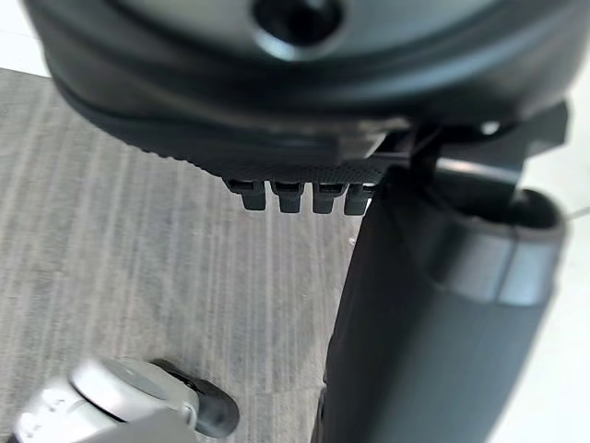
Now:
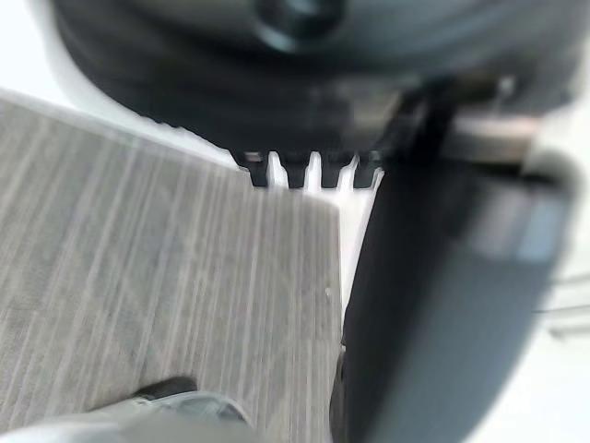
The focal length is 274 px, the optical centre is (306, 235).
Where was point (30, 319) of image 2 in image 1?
[55, 281]
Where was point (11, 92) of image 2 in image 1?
[11, 71]
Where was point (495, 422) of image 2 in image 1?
[552, 342]
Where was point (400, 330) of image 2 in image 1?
on the gripper
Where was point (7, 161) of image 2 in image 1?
[15, 136]
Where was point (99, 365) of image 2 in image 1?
[125, 320]
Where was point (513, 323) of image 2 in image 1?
on the gripper
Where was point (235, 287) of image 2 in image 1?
[252, 240]
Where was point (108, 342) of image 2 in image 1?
[132, 298]
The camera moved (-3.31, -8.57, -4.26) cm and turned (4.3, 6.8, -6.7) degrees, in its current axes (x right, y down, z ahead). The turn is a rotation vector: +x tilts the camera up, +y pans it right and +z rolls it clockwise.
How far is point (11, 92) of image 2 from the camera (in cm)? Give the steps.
In image 1: (11, 71)
Lens distortion: too large to triangulate
Depth ≈ 55.2 cm
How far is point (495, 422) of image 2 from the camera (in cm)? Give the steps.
In image 1: (552, 342)
Lens distortion: small
With the camera's turn undone = (552, 342) rotated by (-4.3, -6.8, 6.7) degrees = (492, 380)
Disparity in y = 380 - 422 = -42 px
Pixels from centre = 380 - 235 = 145 px
Depth = (focal length · move down - pixels from centre · move ahead) / disparity = (274 · (-8.57) - 145 · (-4.26)) / (-42) = (-2348.18 - (-617.7)) / (-42) = -1730.48 / (-42) = 41.2 cm
